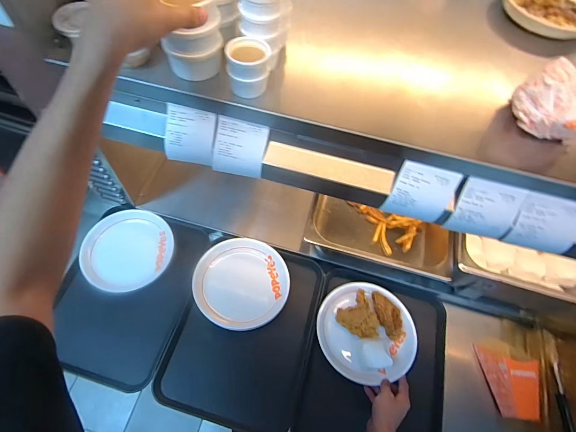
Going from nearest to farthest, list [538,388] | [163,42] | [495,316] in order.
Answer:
1. [163,42]
2. [538,388]
3. [495,316]

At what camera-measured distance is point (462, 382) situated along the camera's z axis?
781 mm

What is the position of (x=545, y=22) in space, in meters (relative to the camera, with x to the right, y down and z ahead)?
(0.415, -0.312, 0.582)

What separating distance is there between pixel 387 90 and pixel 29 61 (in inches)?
21.67

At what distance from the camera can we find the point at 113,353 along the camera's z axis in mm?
670

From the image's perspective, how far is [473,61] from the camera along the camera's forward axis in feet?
1.822

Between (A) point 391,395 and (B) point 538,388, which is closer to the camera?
(A) point 391,395

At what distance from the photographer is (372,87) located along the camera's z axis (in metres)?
0.513

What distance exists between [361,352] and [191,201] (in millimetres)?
555

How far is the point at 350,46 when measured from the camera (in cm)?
54.9

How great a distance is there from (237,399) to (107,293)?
1.239ft

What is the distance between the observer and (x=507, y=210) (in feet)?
1.557

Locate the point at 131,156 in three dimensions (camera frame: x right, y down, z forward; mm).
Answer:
(-380, -142, 767)

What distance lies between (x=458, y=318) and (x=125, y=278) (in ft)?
2.680

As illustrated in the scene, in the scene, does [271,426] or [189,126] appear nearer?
[189,126]

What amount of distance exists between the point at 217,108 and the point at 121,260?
47.4cm

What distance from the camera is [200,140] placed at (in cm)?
50.2

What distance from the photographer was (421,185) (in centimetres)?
47.8

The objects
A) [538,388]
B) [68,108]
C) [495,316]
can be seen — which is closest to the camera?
[68,108]

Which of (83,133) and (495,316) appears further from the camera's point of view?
(495,316)

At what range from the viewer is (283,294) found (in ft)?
2.422

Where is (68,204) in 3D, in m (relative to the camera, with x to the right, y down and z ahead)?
(-0.215, -0.011, 0.303)

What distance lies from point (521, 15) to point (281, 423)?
0.855 metres
